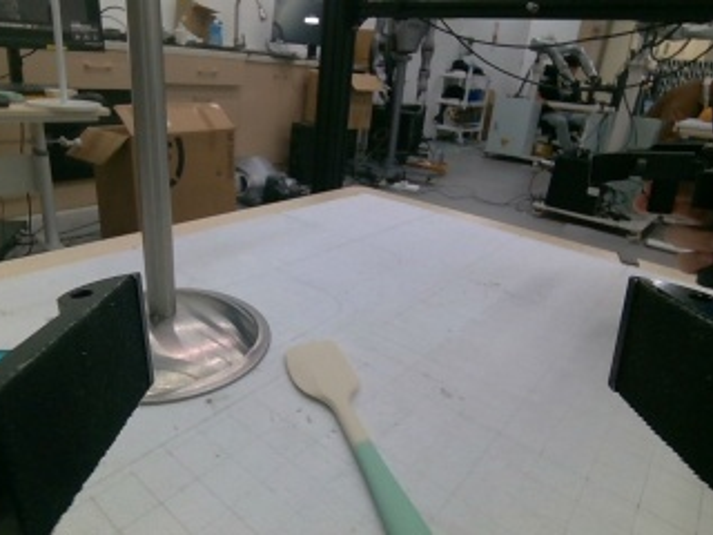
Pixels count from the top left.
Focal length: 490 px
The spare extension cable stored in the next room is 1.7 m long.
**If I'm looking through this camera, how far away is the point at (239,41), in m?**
3.28 m

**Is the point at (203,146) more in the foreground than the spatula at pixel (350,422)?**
no

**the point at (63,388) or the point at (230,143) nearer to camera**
the point at (63,388)

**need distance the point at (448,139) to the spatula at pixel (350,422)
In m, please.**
5.84 m

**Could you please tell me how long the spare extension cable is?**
The spare extension cable is 1.7 m long.

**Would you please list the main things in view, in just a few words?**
Spatula, metal pole with round base, gripper jaws, cardboard boxes, table, robotic equipment

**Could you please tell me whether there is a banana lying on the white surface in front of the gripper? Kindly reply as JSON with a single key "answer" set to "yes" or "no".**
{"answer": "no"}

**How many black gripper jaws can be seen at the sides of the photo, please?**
Two gripper jaws

